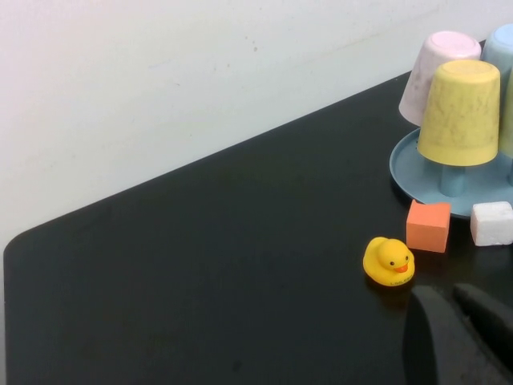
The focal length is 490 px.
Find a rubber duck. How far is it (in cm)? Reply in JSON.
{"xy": [389, 264], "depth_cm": 44.2}
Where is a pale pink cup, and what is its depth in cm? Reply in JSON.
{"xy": [446, 46], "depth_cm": 50.0}
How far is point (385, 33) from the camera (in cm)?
74.9
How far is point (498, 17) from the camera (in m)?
0.867
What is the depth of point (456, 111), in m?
0.463
